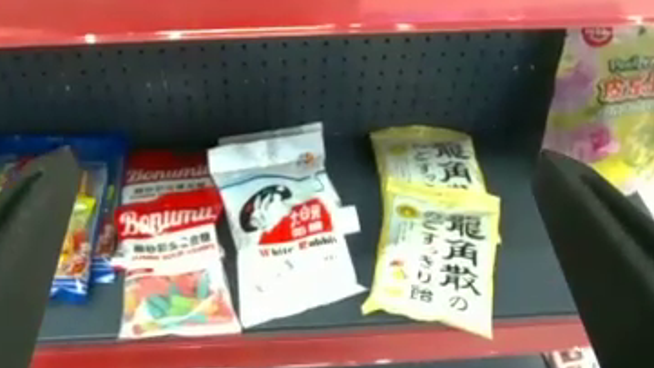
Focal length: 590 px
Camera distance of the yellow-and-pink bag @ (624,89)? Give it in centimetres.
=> roughly 74.3 cm
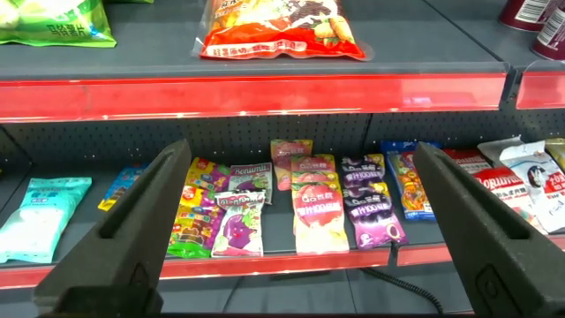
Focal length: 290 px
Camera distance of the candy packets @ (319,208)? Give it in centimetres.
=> roughly 64.9 cm
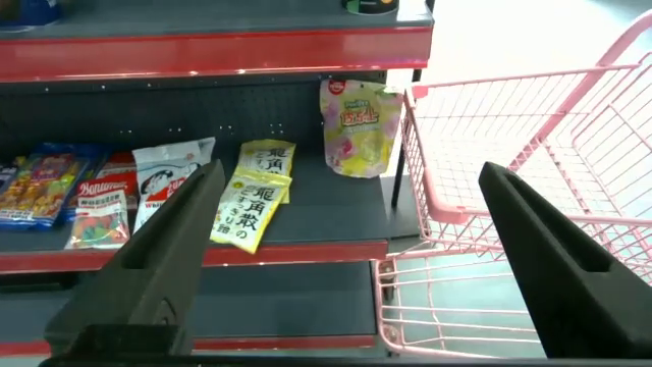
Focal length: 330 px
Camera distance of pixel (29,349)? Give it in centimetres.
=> roughly 96.3 cm
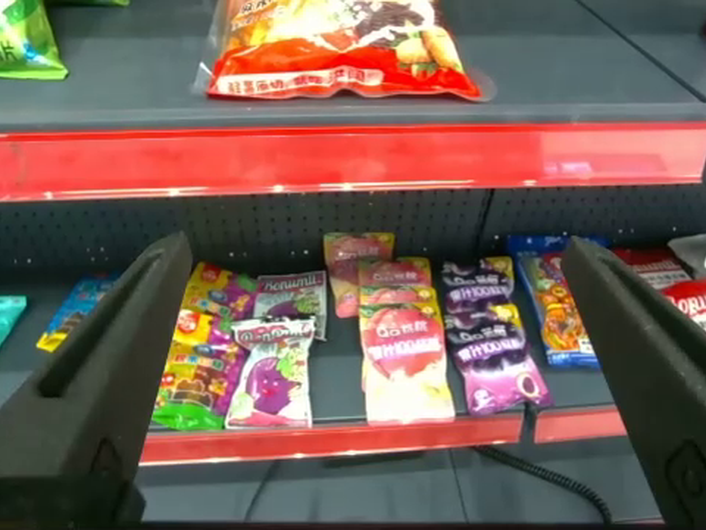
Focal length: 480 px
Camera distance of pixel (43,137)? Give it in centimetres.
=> roughly 29.0 cm
